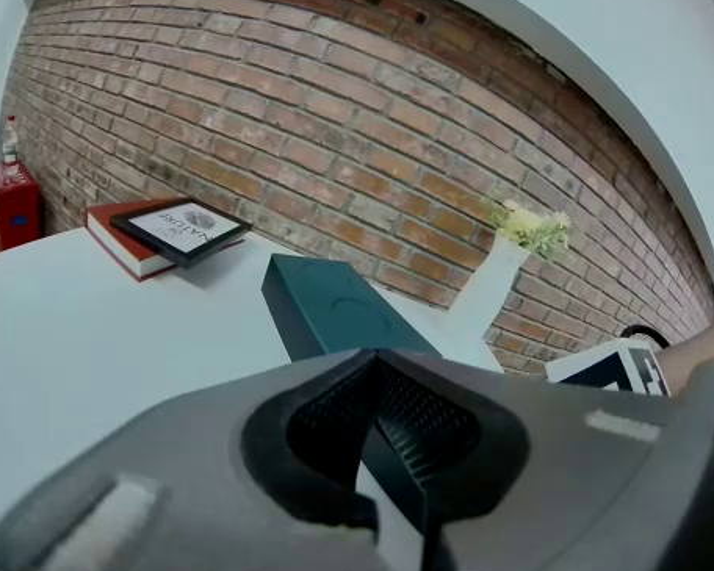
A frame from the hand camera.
Prompt: What depth would a depth sensor at the camera report for the spot at pixel (512, 161)? I need it in cm. Leave out the unit.
Response: 44

Prompt: Distance of the spot at pixel (379, 86) from camera < 19 centimeters?
Response: no

Prompt: Is the distance from the camera to the spot at pixel (440, 252) smaller than the distance from the camera to the spot at pixel (343, 108)?
Response: no

